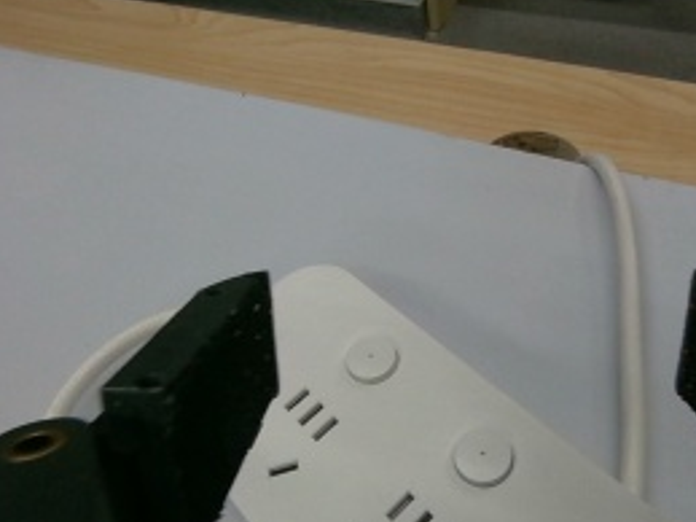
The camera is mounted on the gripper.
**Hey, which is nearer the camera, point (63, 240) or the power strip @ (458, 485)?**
the power strip @ (458, 485)

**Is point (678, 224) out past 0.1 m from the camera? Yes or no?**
yes

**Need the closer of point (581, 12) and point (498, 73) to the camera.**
point (498, 73)

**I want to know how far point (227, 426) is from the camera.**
0.081 m

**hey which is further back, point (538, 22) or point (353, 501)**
point (538, 22)

